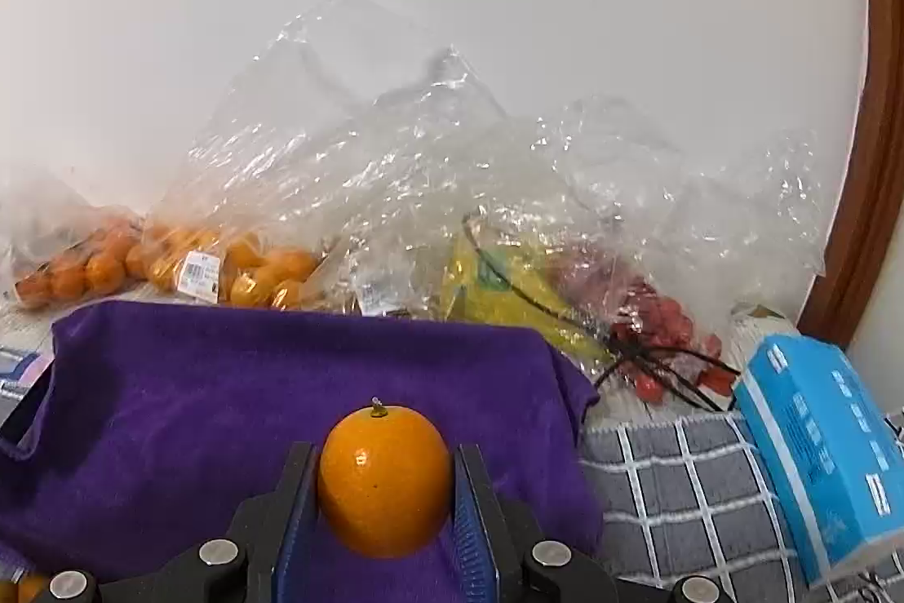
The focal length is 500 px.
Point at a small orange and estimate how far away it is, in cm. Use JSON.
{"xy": [386, 465], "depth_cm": 10.4}
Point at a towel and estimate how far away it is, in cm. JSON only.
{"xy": [169, 414], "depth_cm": 30.3}
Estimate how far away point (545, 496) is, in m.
0.226
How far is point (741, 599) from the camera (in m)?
0.183
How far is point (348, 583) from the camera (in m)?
0.215
